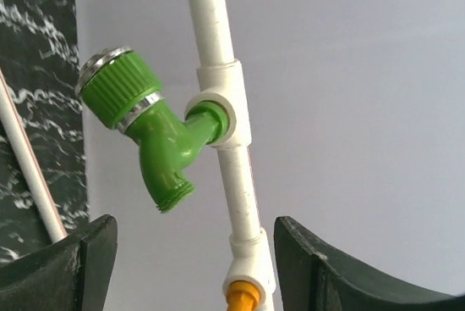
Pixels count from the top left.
Input: What would you say the width of the ribbed green knob at (118, 80) is?
Output: 0.036 m
Input: distance from camera to the ribbed green knob at (118, 80)?
Output: 0.175 m
Input: Tell me how far it is between the white pipe at (49, 212) and the ribbed green knob at (118, 80).
Output: 0.492 m
